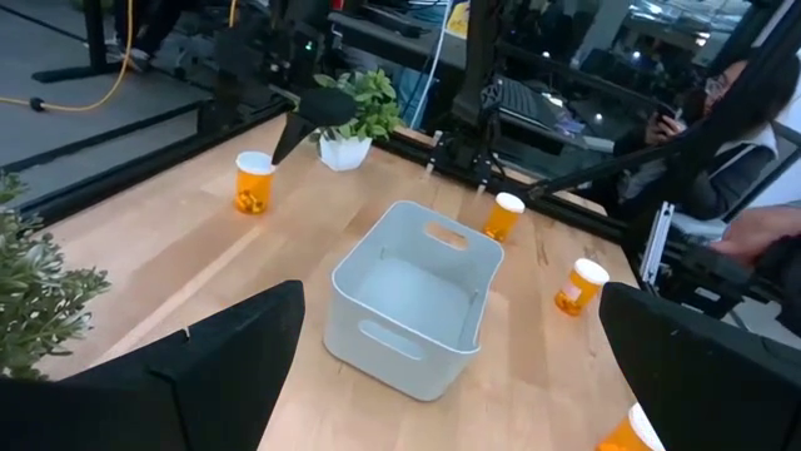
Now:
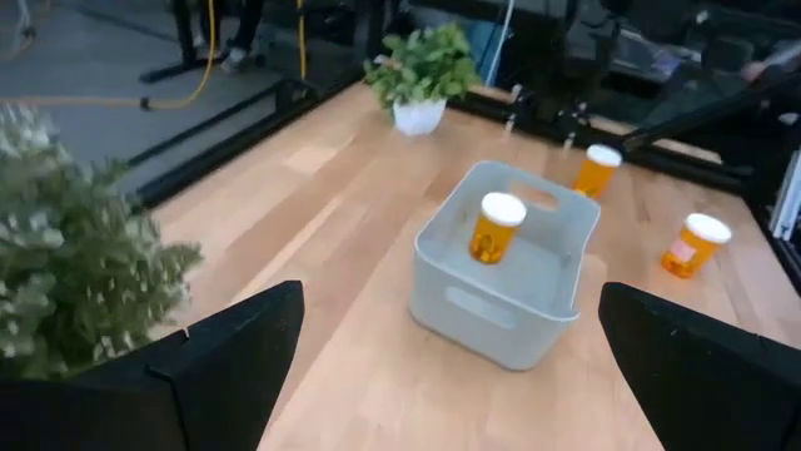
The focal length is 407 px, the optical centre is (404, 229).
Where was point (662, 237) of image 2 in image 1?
[556, 278]
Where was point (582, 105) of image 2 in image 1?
[495, 155]
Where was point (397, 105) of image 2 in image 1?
[324, 139]
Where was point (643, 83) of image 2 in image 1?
[548, 140]
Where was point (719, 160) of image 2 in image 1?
[604, 213]
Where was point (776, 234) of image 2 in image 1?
[644, 279]
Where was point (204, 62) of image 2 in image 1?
[116, 67]
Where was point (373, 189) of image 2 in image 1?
[294, 220]
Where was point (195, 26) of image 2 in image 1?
[109, 29]
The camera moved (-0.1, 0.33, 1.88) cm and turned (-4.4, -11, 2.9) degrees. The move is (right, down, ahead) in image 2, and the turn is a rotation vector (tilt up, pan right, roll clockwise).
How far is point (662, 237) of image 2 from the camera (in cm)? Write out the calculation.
Same point in image 1: (556, 278)
Lens distortion: small
Without the rotation = (556, 278) rotated by (4.4, 11, -2.9) degrees = (654, 239)
Shift in x = 654 - 662 = -8 px, too small to triangulate
Depth by eye ~ 54.0 cm
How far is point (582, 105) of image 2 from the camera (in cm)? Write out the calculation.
Same point in image 1: (495, 155)
Lens distortion: small
Without the rotation = (495, 155) rotated by (4.4, 11, -2.9) degrees = (579, 109)
Shift in y = 109 - 105 = 4 px, too small to triangulate
Depth by eye ~ 70.5 cm
